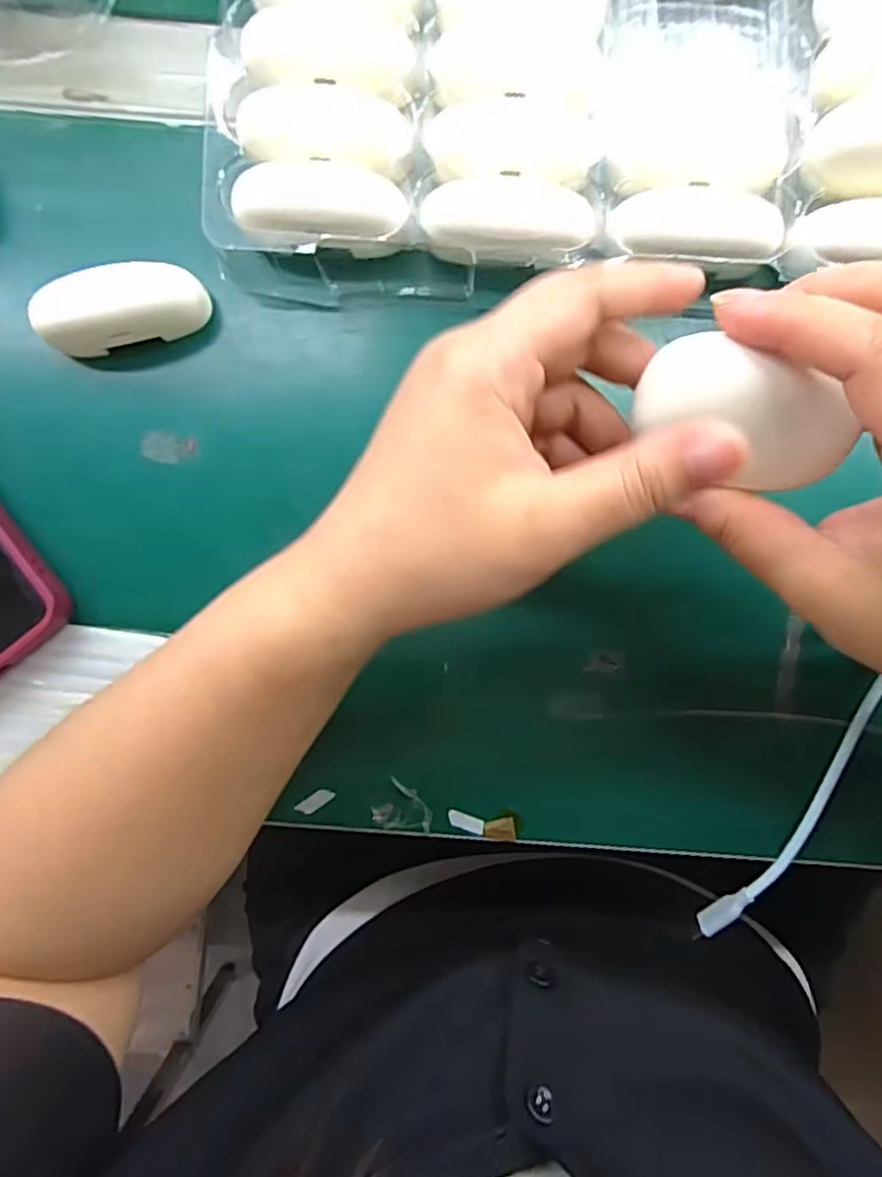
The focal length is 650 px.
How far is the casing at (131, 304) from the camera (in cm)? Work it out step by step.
Edge pixels: (31, 328), (205, 288)
True span ~ 7.4 cm
Apparent span = sqrt((205 - 31)**2 + (328 - 288)**2) = 179 px
Depth = focal length * true span / apparent span = 650 * 7.4 / 179 = 26.9 cm
